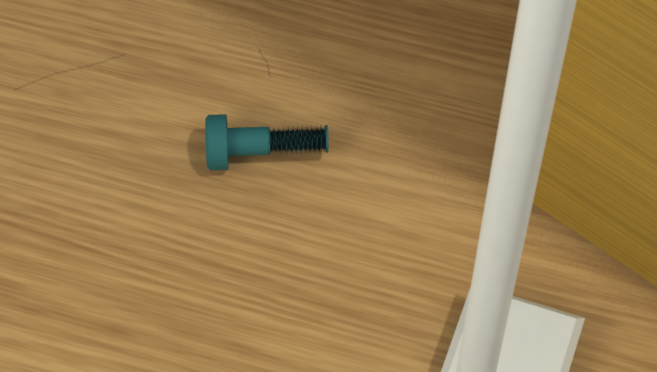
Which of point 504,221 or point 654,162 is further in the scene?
point 654,162

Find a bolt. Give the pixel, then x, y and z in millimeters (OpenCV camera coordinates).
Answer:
(256, 141), at (-20, -12, 457)

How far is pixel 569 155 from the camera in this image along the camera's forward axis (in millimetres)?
431

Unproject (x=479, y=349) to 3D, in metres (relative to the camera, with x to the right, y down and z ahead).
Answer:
(0.025, 0.027, 0.283)

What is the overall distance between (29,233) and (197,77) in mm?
67

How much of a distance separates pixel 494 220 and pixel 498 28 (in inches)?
9.83

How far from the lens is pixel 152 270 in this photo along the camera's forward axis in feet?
1.468

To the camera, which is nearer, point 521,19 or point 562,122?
point 521,19

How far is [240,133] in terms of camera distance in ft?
1.500

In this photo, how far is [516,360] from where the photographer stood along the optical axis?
421 mm

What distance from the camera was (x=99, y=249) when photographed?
1.478 ft

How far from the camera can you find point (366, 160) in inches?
18.39

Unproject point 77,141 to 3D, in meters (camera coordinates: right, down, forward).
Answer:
(-0.069, -0.012, 0.469)

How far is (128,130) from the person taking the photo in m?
0.471

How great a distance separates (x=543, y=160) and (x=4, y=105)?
0.498 ft

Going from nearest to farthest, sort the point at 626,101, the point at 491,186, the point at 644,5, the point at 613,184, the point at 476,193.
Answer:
the point at 491,186, the point at 644,5, the point at 626,101, the point at 613,184, the point at 476,193

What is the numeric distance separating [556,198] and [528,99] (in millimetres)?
230

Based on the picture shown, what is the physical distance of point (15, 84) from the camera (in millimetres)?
479
